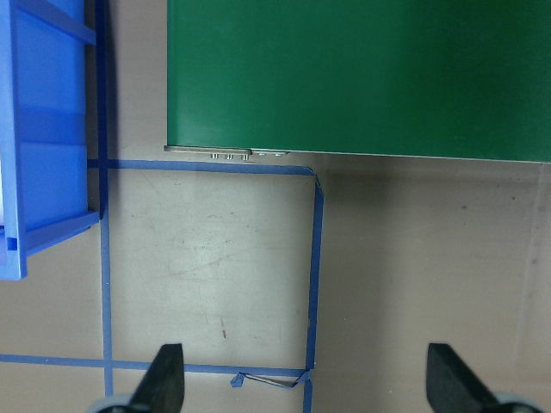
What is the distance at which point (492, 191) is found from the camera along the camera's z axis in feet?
1.436

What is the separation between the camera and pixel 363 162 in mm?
435

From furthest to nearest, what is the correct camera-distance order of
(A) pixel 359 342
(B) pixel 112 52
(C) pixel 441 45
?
(A) pixel 359 342 > (B) pixel 112 52 > (C) pixel 441 45

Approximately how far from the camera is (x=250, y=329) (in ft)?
1.532

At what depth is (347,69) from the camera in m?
0.353

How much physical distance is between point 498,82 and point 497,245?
187 mm

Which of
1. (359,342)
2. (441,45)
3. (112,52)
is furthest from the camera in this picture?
(359,342)

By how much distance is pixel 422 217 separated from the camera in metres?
0.443

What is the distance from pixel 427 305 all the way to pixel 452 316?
32 mm

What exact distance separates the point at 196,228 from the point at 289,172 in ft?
0.401

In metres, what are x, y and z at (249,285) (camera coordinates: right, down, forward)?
(-0.033, 0.089, 0.459)

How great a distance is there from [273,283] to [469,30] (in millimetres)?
317

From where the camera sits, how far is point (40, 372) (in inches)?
18.94

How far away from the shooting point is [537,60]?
350 millimetres

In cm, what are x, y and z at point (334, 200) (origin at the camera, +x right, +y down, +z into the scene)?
(6.3, -0.9, 44.2)

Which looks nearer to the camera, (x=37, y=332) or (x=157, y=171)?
(x=157, y=171)

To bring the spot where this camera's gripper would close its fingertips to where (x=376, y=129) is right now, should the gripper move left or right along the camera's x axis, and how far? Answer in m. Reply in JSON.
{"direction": "right", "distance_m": 0.076}

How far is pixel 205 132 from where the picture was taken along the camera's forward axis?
1.188 feet

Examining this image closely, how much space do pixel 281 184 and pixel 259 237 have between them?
0.064 m

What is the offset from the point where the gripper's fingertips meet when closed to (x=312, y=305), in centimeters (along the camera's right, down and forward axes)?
(2.7, 5.5, 30.1)

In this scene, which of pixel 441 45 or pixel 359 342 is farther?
pixel 359 342

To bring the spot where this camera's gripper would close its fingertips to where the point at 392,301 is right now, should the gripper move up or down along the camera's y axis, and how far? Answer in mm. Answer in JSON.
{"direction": "down", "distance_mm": 50}

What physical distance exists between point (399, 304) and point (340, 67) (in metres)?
0.271

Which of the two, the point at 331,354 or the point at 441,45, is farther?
the point at 331,354

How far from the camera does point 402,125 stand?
1.176ft

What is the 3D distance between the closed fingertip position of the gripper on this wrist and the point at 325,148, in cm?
23.2

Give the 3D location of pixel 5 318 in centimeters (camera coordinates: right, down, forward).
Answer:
(-32.3, 13.1, 47.1)
